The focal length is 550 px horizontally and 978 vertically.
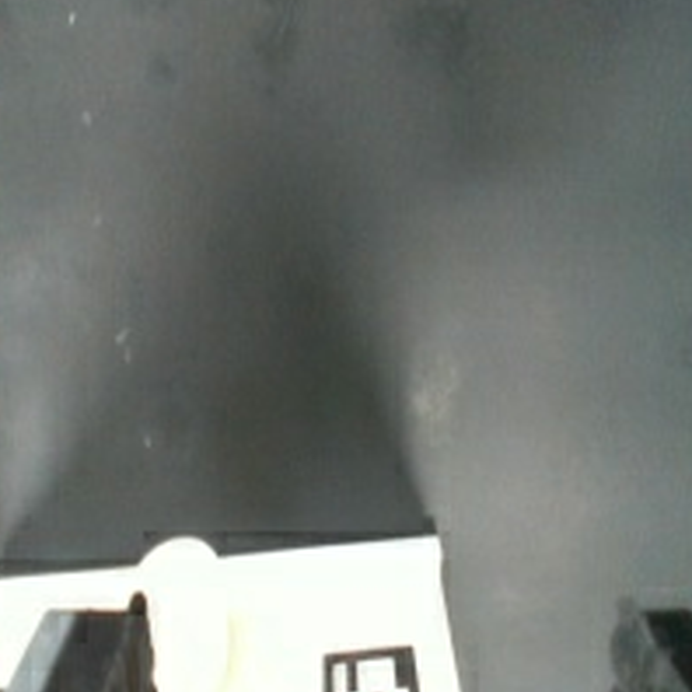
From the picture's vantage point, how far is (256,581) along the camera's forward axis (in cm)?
13.7

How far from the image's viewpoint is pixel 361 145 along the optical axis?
0.387 feet

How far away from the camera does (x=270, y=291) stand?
0.125 m

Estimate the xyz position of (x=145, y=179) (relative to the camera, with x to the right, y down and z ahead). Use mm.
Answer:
(-43, -20, 118)

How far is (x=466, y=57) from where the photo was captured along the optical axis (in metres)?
0.115

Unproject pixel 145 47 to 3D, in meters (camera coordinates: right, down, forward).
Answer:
(-0.041, -0.034, 0.112)

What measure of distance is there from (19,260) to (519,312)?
0.367 feet

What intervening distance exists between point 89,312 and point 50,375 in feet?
0.044

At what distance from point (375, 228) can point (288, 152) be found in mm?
21

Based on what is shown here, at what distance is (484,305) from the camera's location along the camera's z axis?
12.7 centimetres

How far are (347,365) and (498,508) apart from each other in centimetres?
4.5

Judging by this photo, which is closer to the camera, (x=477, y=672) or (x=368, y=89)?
(x=368, y=89)

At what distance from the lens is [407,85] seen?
0.379ft

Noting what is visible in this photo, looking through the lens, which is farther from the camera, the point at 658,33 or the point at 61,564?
the point at 61,564

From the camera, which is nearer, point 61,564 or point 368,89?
point 368,89

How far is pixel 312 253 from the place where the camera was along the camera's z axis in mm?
123

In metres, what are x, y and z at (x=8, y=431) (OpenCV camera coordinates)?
(-0.080, 0.011, 0.130)

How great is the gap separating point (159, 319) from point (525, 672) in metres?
0.110

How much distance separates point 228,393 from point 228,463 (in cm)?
1.1

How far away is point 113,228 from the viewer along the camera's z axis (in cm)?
12.0

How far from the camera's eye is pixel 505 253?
12.5 cm
